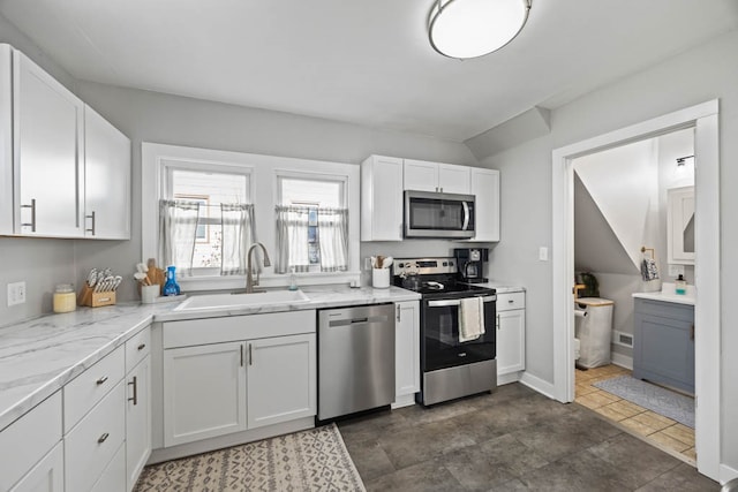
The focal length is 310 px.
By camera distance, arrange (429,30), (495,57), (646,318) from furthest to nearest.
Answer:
(646,318), (495,57), (429,30)

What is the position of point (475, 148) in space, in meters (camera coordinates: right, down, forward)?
(1.21, -1.12, 3.48)

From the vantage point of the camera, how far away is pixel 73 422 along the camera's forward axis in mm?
1089

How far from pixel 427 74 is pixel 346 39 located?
2.14 ft

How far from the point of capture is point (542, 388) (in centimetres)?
279

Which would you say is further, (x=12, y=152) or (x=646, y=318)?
(x=646, y=318)

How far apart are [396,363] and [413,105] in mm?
2169

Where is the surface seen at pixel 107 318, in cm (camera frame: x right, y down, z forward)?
(-147, 41, 173)

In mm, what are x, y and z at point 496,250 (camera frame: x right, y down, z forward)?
(1410, 51, 3387)

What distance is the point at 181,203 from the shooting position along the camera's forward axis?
2453 mm

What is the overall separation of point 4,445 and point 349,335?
1.70m

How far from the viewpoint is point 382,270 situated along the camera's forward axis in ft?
9.41

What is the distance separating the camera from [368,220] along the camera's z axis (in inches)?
113

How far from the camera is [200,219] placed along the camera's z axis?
8.21 feet

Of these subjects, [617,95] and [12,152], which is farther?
[617,95]

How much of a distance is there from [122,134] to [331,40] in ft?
5.49

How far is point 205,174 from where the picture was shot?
2547 millimetres

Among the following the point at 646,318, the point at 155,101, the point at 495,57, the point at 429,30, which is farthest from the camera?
the point at 646,318

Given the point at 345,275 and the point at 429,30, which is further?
the point at 345,275

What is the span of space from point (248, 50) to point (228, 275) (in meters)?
1.65

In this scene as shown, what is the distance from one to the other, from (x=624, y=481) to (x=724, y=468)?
20.7 inches

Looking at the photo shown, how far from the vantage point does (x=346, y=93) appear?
242 centimetres

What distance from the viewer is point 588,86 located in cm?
231
